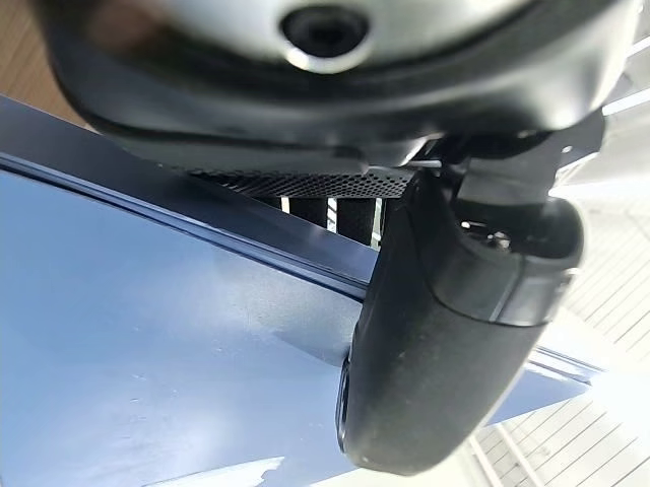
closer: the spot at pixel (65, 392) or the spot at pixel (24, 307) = The spot at pixel (24, 307)
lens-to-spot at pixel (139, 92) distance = 5.0 cm
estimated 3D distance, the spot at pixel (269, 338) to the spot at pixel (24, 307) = 8.3 cm
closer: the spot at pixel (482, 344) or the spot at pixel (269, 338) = The spot at pixel (482, 344)
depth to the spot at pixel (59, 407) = 13.7 cm
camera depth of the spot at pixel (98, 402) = 13.9 cm
